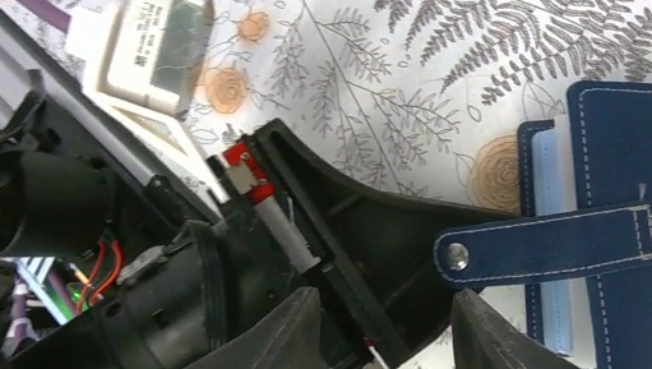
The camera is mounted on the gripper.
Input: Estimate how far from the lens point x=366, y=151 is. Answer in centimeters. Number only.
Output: 28.5
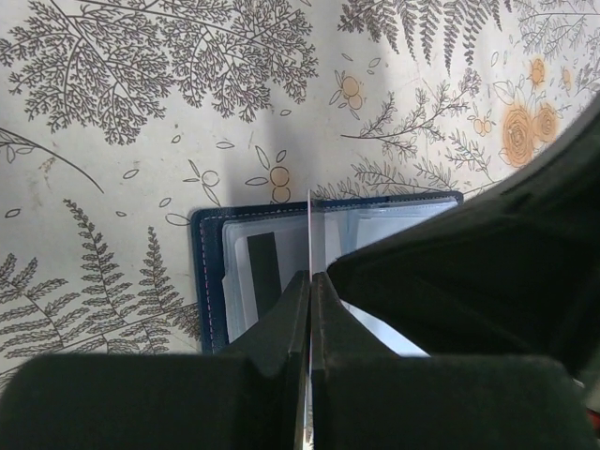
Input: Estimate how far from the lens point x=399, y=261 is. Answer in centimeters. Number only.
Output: 13.5
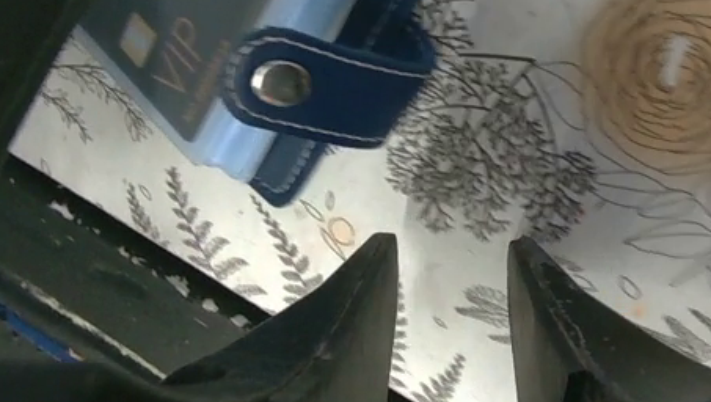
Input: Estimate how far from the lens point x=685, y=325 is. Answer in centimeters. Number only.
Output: 13.4
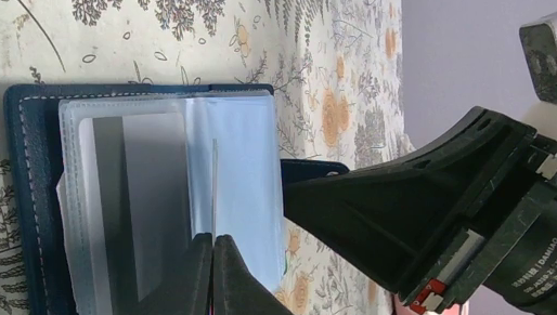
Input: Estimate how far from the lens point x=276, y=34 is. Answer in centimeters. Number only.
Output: 28.4
